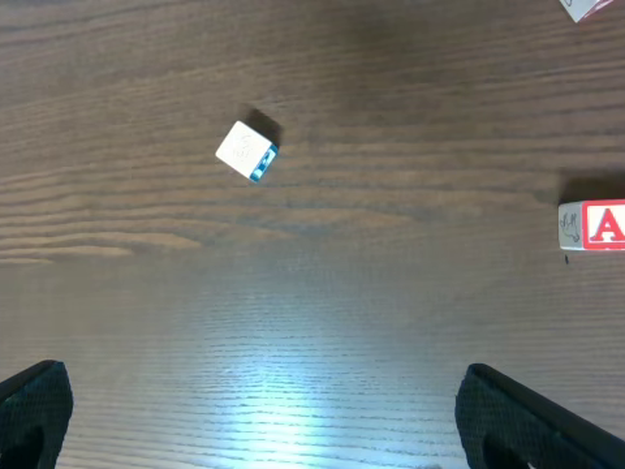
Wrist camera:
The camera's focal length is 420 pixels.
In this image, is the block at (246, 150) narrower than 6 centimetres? Yes
